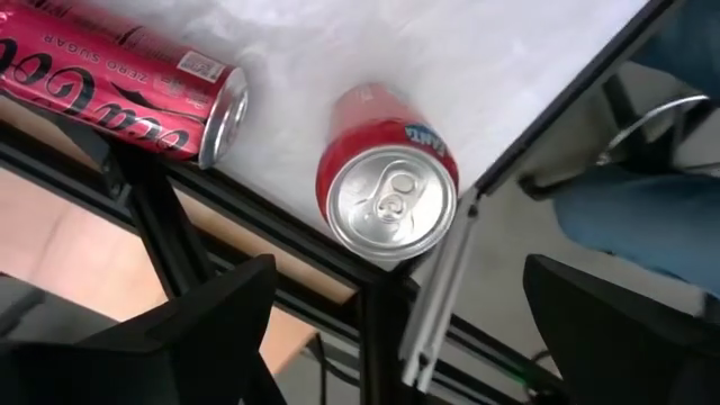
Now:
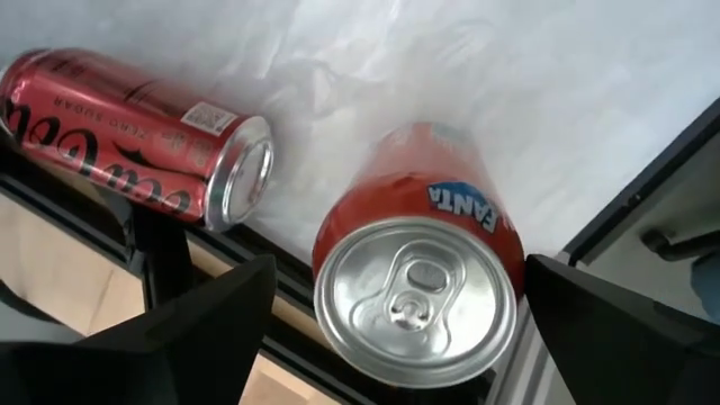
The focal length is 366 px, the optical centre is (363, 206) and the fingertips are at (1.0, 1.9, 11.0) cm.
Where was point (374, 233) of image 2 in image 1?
[369, 157]
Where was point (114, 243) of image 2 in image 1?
[73, 182]
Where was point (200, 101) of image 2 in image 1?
[189, 50]
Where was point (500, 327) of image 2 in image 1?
[441, 216]
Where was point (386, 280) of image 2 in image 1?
[376, 188]
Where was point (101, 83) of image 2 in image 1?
[91, 25]
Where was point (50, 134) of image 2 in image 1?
[39, 70]
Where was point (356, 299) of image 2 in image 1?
[351, 200]
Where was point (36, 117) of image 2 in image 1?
[24, 52]
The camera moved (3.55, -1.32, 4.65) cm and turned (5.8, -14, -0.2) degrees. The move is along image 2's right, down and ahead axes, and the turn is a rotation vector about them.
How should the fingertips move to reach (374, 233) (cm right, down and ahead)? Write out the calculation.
In image 1: (369, 157)
Lens distortion: small
Without the rotation = (369, 157) rotated by (-5.8, 14, 0.2) degrees = (460, 194)
Shift in x = 460 - 374 = 86 px
Pixels from centre = 460 - 363 = 97 px
Depth = (focal length * move right - pixels from centre * move ahead) / shift = (366 * 3.55 - 97 * 4.65) / 86 = (1299.3 - 451.05) / 86 = 848.25 / 86 = 9.9 cm
Right of the camera = (x - centre x) * depth / focal length = (374 - 363) * 9.9 / 366 = 0.3 cm
Down from the camera = (y - centre y) * depth / focal length = (233 - 206) * 9.9 / 366 = 0.7 cm
From the fingertips = (right, down, depth) - fingertips = (0.3, 0.7, 9.9) - (1.0, 1.9, 11.0) = (-0.7, -1.2, -1.1) cm
Between the fingers? maybe
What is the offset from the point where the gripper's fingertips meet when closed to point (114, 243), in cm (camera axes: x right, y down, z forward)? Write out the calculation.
In image 1: (73, 182)
Lens distortion: small
Without the rotation = (73, 182) rotated by (-5.8, 14, 0.2) degrees = (197, 219)
Shift in x = 197 - 114 = 83 px
Pixels from centre = 197 - 363 = -166 px
Depth = (focal length * move right - pixels from centre * move ahead) / shift = (366 * 3.55 - (-166) * 4.65) / 83 = (1299.3 - (-771.9)) / 83 = 2071.2 / 83 = 25.0 cm
Right of the camera ~ -17.3 cm
Down from the camera ~ 2.6 cm
From the fingertips = (right, down, depth) - fingertips = (-17.3, 2.6, 25.0) - (1.0, 1.9, 11.0) = (-18.3, 0.7, 14.0) cm
Between the fingers? no
